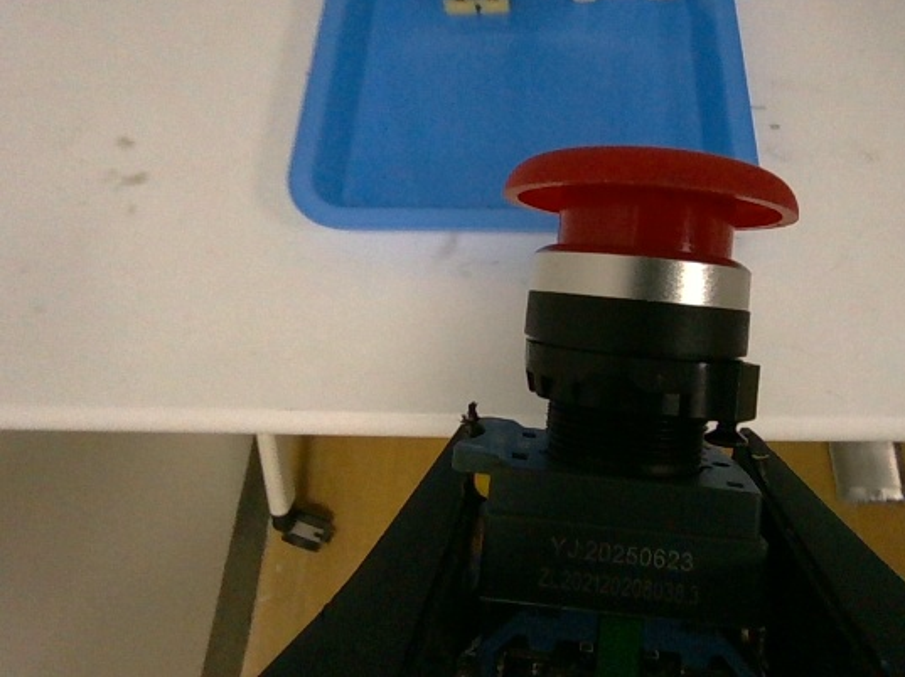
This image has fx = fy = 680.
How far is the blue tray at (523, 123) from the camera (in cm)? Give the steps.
True size: about 25.9 cm
Opposite edges: (314, 50), (740, 50)
Size in the image = 740 - 314 = 426 px
Distance from the camera = focal length * true size / size in the image = 680 * 25.9 / 426 = 41.3 cm
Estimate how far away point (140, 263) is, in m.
0.39
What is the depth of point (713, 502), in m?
0.07
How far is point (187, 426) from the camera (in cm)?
34.7
